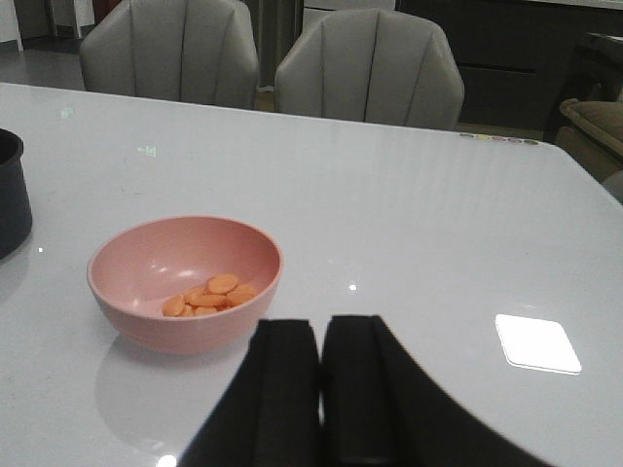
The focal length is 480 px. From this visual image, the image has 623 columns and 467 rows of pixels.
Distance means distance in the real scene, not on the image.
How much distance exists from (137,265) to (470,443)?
1.135 ft

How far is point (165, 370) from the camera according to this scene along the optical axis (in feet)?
1.087

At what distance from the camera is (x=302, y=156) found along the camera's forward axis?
71.8 centimetres

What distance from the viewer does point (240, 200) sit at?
572 mm

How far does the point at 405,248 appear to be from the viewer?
0.502 m

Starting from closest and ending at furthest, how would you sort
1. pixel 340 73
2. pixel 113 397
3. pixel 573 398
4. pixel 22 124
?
pixel 113 397
pixel 573 398
pixel 22 124
pixel 340 73

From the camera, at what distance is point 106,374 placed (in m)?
0.325

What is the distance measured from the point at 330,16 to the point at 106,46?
60.1 centimetres

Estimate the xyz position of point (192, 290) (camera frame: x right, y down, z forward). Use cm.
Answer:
(-9.5, 5.5, 39.0)

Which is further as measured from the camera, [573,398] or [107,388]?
[573,398]

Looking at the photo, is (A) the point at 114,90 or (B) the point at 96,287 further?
(A) the point at 114,90

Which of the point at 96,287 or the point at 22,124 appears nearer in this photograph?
the point at 96,287

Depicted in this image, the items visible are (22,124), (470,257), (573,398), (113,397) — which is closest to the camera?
(113,397)

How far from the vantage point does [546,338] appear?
15.46 inches

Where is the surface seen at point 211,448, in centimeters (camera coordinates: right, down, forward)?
(-1.5, 3.5, 7.6)

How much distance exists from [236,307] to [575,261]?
0.384 m

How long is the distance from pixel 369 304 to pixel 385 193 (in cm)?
24.2

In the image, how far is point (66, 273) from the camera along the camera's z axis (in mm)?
417

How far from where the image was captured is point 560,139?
1.590 meters

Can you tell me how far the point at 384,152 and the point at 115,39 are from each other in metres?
0.916

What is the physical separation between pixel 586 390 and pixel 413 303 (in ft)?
0.458

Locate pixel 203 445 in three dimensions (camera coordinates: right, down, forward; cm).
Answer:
(-1.7, 3.5, 7.7)

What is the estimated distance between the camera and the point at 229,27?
1.300 meters
